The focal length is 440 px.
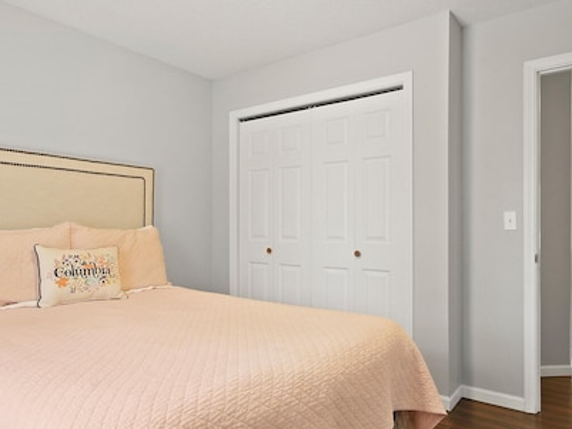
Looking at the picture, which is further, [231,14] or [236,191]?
[236,191]

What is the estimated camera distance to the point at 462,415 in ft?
8.32

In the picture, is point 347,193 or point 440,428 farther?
point 347,193

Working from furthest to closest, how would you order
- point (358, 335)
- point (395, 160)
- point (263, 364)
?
1. point (395, 160)
2. point (358, 335)
3. point (263, 364)

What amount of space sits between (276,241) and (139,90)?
154cm

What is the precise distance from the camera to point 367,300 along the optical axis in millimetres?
2986

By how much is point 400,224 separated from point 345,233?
41 cm

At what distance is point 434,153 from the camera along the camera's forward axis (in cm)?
271

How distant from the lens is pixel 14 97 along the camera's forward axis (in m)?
2.62

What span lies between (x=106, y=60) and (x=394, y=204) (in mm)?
2215

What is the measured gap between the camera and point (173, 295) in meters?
2.61

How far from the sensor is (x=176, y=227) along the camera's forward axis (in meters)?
3.59

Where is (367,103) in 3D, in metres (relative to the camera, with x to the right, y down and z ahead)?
(0.55, -0.75, 3.02)

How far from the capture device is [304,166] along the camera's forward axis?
3338 mm

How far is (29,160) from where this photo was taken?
263cm

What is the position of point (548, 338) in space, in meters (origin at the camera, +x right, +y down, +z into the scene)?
(1.94, 0.92, 3.27)

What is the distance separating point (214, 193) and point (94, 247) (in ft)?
4.63

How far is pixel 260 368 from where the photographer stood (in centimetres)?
126

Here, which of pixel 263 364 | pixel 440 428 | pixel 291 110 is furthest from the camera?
pixel 291 110

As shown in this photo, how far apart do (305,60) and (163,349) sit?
8.32 ft

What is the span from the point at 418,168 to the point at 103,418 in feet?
7.59

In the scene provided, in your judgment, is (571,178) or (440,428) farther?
(571,178)

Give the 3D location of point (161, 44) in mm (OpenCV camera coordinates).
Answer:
(-886, -1209, 3165)
